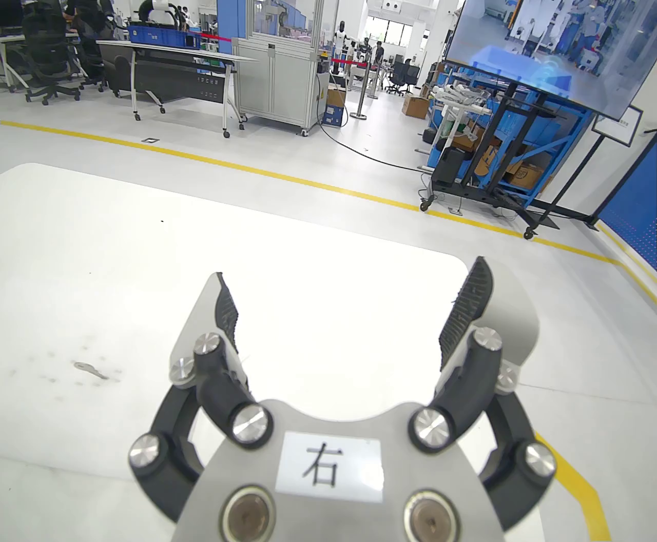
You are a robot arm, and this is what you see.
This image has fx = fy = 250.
distance camera to the spot at pixel (x=346, y=343): 0.32 meters
depth order the spot at pixel (x=582, y=286) vs the spot at pixel (x=90, y=41) - farther: the spot at pixel (x=90, y=41)
closest between the spot at pixel (x=305, y=51) and the spot at pixel (x=470, y=349): the spot at pixel (x=470, y=349)
measured distance the spot at pixel (x=321, y=157) to the spot at pixel (x=90, y=41): 3.27 meters
depth diff the spot at pixel (x=321, y=157) - the spot at pixel (x=235, y=171): 0.54 meters
